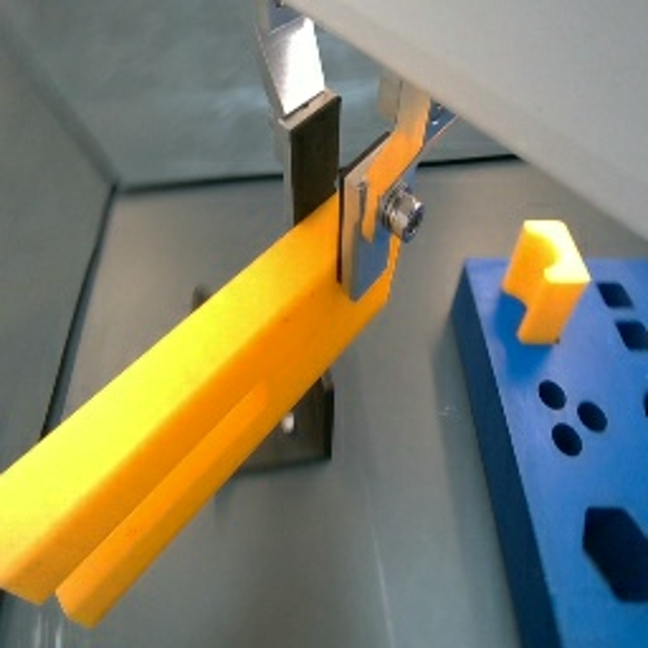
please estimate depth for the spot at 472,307 0.328 m
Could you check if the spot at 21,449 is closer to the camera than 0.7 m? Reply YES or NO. YES
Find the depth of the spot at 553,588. 0.215 m
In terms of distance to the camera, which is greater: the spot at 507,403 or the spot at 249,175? the spot at 249,175
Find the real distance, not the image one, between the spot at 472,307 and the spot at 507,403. 0.076 m
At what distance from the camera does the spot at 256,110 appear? 0.476 m
